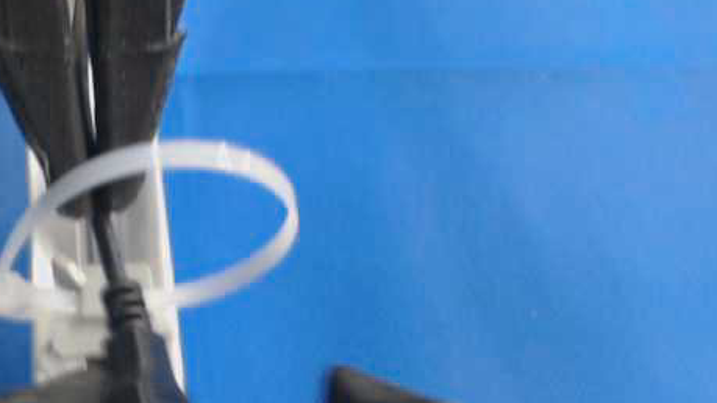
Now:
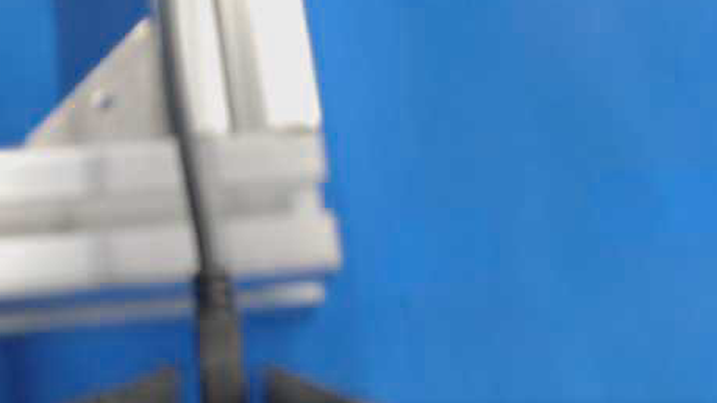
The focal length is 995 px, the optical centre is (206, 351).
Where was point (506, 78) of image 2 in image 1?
out of view
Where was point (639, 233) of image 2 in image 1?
out of view
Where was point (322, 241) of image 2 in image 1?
out of view
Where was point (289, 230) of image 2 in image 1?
out of view
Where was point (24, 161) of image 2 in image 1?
out of view
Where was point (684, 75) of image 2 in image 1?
out of view
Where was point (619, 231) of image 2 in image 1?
out of view
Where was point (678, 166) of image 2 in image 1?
out of view
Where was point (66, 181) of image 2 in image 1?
out of view
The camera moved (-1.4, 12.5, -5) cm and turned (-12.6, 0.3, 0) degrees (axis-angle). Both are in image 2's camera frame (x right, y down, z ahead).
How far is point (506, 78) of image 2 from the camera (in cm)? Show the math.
Same point in image 1: out of view, so can't triangulate
Depth ~ 23.7 cm
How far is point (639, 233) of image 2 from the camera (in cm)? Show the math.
Same point in image 1: out of view, so can't triangulate
Depth ~ 22.7 cm
